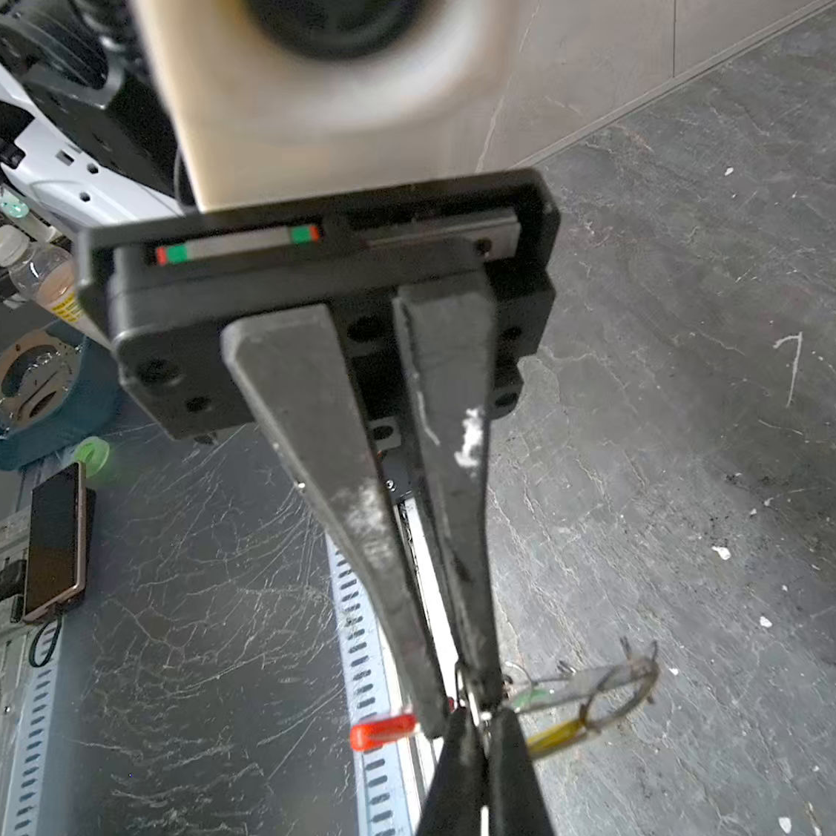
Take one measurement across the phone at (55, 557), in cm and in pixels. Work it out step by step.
Physical span ≈ 16.9 cm
Edges: (52, 615), (62, 469)
Span in the image = √((62 - 52)² + (615 - 469)²) = 146 px
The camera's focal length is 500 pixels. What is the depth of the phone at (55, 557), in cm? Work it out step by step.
Distance from the camera = focal length · physical span / span in the image = 500 · 16.9 / 146 = 57.9 cm
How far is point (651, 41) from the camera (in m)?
0.63
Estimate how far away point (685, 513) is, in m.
0.40
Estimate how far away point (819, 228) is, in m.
0.46
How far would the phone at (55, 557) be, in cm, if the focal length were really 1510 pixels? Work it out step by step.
Distance from the camera = focal length · physical span / span in the image = 1510 · 16.9 / 146 = 174.8 cm
